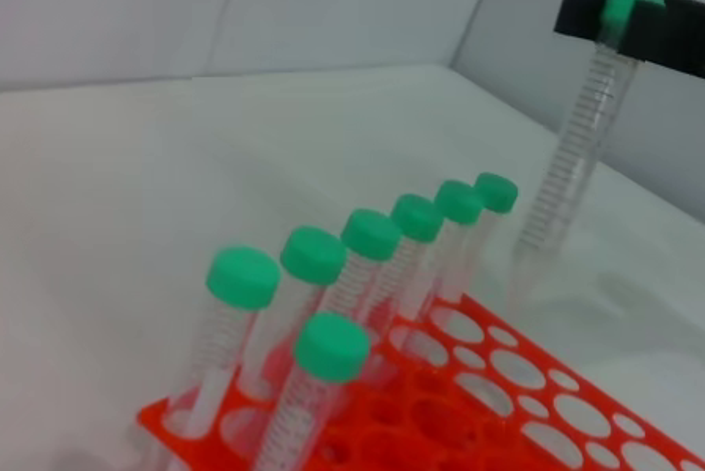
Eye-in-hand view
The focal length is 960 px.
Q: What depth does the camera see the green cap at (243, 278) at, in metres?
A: about 0.291 m
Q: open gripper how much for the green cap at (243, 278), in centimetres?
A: about 2.1 cm
